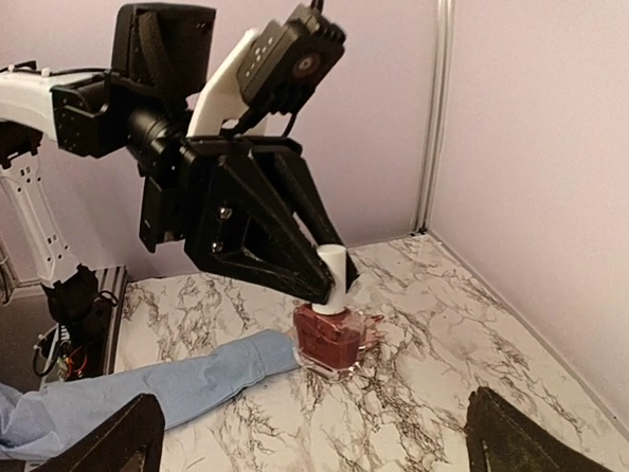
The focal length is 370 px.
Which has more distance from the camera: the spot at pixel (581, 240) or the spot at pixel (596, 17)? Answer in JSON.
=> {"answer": "spot at pixel (581, 240)"}
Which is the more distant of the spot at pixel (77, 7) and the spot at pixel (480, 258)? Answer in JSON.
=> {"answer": "spot at pixel (480, 258)"}
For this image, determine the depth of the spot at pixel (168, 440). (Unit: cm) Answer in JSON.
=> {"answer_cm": 40.2}
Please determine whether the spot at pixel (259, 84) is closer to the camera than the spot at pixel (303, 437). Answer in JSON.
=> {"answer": true}
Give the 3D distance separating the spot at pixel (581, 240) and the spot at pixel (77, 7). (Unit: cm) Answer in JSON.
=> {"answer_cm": 93.6}
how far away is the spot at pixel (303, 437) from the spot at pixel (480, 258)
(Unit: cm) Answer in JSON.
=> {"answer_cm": 53.1}
